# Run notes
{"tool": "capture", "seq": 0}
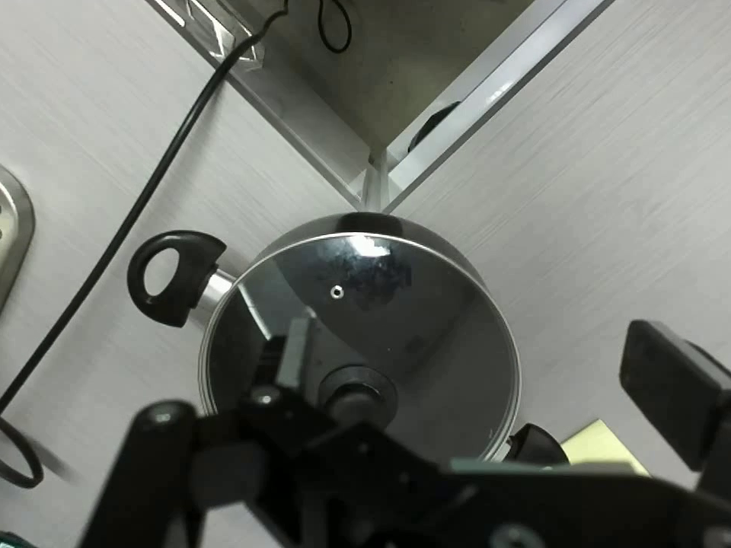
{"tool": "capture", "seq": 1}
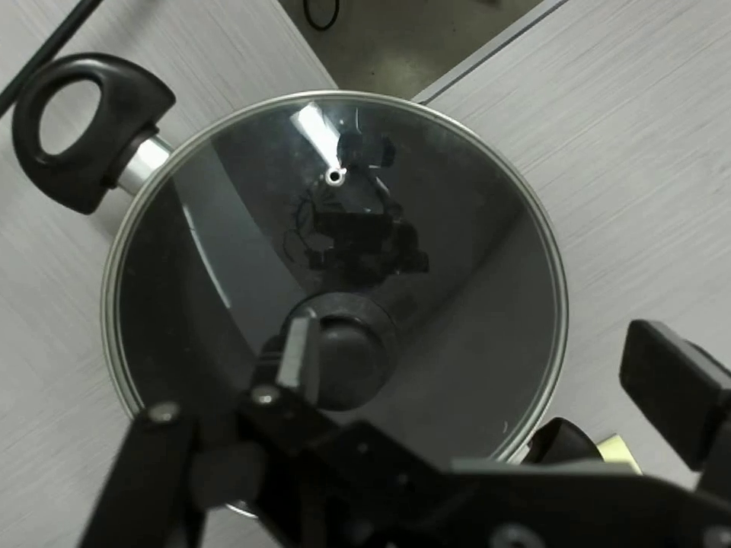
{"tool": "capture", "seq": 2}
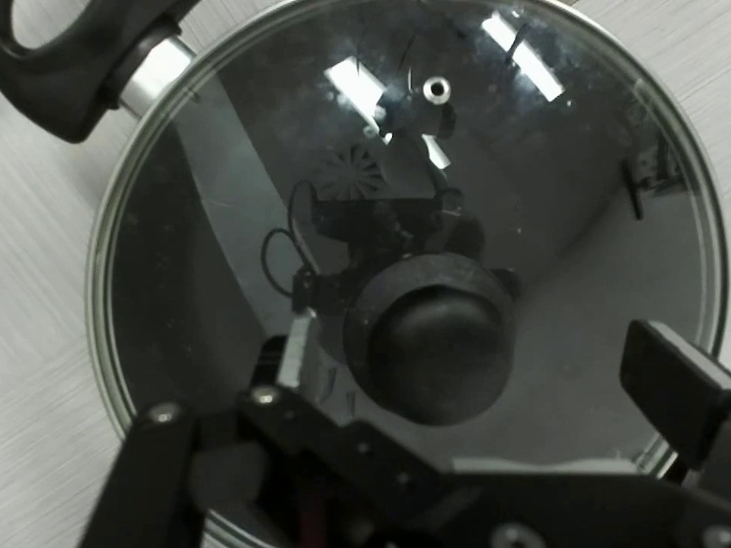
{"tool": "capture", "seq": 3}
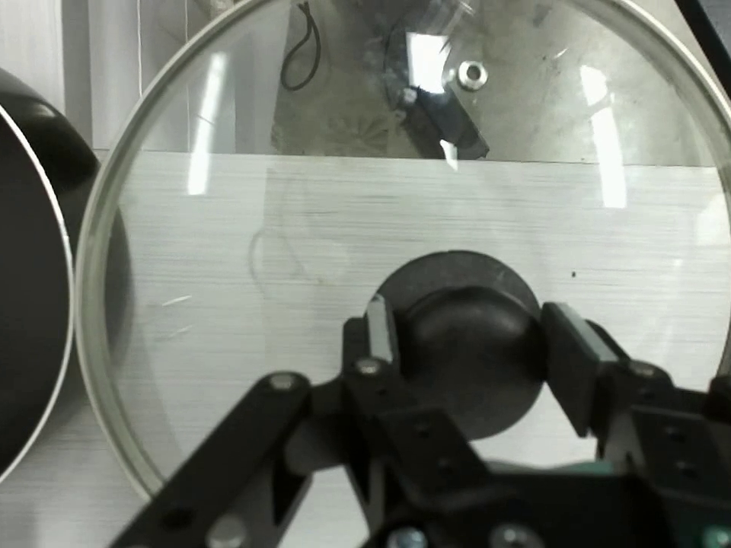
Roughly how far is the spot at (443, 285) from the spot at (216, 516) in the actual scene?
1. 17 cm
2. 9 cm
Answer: 2.
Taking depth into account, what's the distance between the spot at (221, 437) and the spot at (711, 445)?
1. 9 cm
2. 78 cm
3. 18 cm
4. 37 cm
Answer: 1.
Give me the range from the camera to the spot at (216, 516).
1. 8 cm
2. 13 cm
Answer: 1.
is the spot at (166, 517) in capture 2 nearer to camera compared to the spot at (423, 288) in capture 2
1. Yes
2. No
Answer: 1.
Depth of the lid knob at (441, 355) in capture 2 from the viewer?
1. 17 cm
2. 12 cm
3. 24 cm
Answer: 1.
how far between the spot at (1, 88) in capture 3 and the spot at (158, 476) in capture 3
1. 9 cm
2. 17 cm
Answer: 2.
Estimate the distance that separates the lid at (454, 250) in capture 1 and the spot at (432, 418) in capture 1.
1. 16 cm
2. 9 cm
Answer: 2.
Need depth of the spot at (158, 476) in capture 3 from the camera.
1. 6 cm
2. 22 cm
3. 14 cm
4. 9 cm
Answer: 2.
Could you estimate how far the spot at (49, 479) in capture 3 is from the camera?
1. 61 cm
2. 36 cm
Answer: 2.
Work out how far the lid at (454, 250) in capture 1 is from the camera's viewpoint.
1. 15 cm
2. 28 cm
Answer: 2.
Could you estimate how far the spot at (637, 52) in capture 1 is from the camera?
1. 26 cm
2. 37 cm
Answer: 2.
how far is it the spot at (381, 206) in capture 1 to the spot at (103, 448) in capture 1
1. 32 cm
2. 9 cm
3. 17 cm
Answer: 1.
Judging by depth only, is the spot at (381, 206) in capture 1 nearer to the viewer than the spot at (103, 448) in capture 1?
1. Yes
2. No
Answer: 1.
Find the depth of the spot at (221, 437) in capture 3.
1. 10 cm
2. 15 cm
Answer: 1.
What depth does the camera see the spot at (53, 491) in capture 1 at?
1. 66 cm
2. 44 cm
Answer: 2.
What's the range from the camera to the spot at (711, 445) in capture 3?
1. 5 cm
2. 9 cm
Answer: 2.
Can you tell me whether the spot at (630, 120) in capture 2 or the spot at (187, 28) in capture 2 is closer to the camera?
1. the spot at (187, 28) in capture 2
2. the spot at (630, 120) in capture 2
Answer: 2.
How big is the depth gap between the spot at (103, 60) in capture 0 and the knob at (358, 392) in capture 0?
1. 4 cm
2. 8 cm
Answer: 2.
